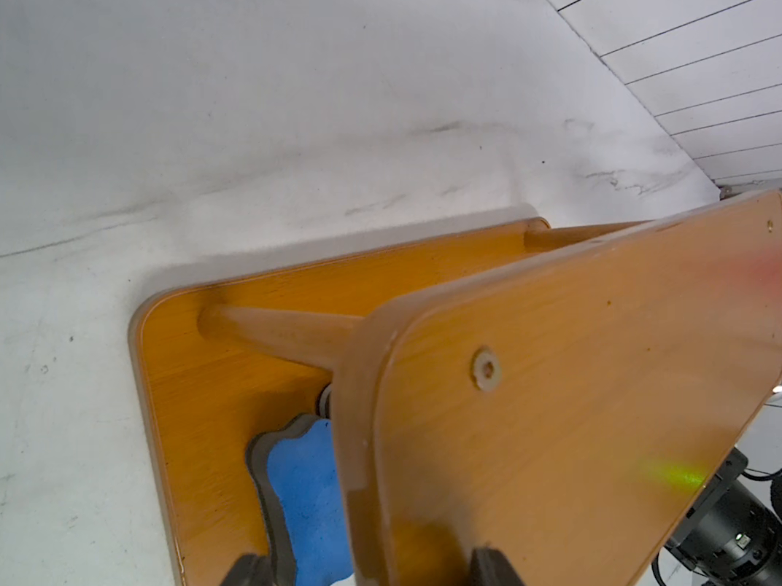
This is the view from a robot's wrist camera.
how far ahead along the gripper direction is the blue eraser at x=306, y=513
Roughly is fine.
About 8 centimeters.

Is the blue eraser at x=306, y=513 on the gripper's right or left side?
Left.

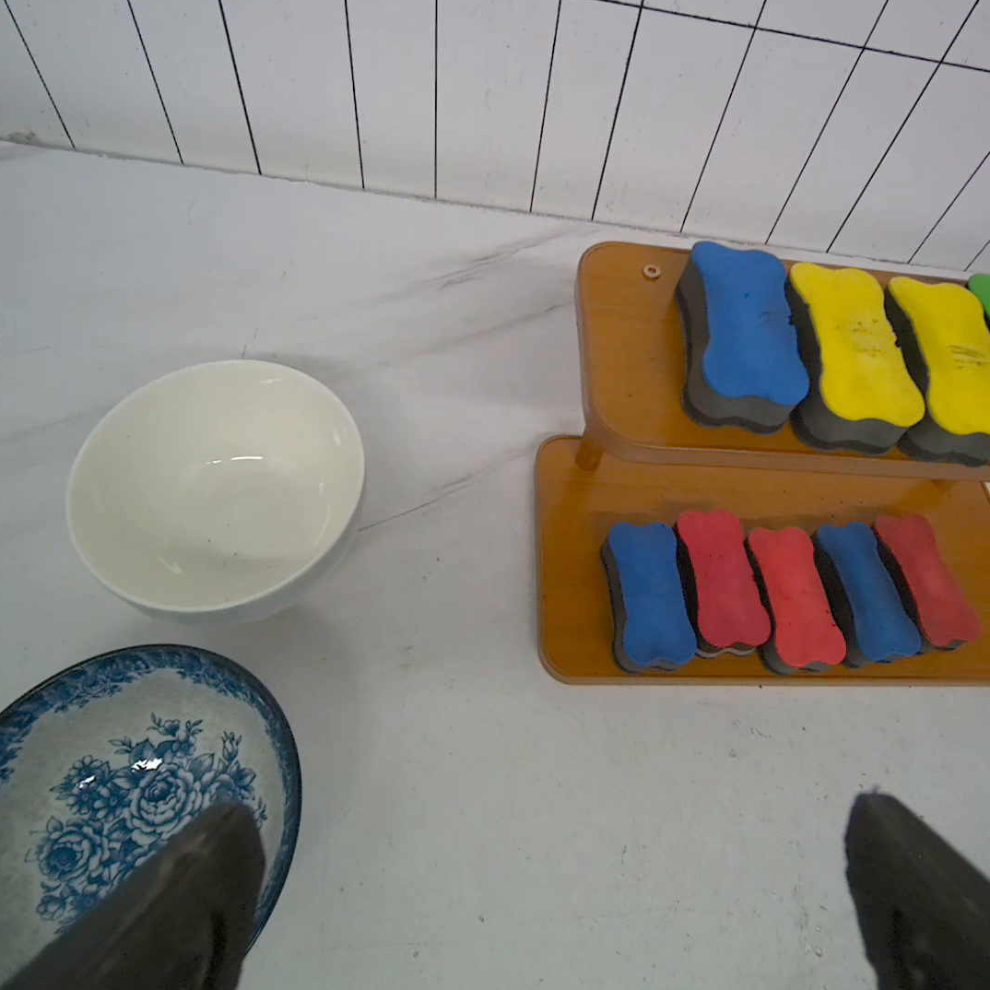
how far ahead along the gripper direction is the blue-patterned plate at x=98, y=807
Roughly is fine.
About 10 centimeters.

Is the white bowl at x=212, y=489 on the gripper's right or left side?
Left.

